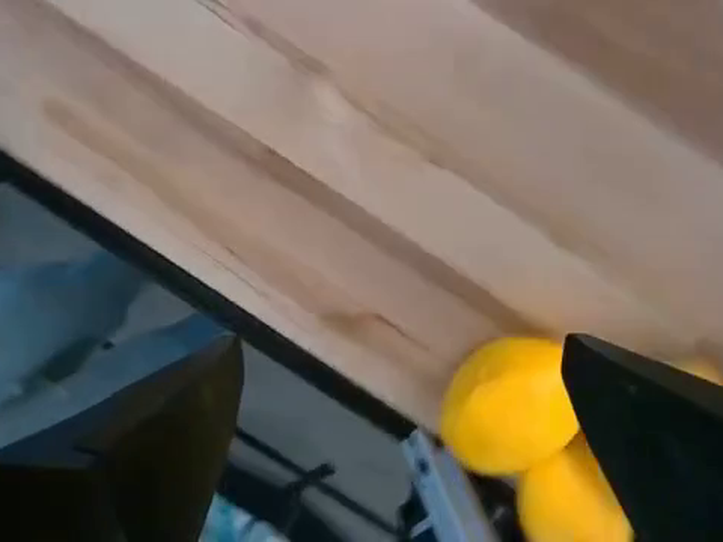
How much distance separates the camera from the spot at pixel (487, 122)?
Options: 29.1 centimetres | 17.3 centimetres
17.3 centimetres
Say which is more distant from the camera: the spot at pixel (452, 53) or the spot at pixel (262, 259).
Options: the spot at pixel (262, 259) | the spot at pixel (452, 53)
the spot at pixel (262, 259)
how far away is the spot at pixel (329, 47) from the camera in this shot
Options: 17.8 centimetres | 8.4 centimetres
17.8 centimetres
